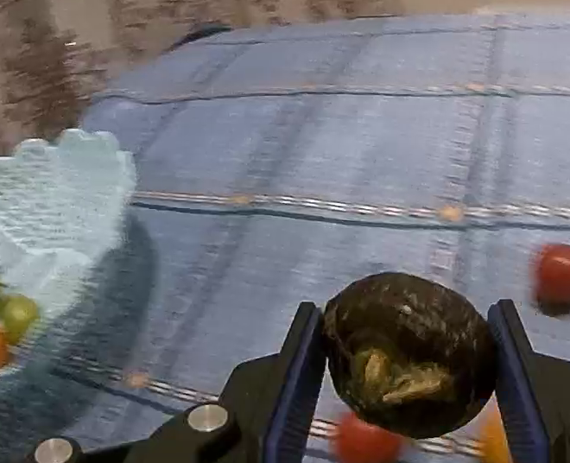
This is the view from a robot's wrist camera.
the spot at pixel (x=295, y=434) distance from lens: 8.8 cm.
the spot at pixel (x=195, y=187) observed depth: 35.3 cm.
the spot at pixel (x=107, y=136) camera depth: 32.0 cm.
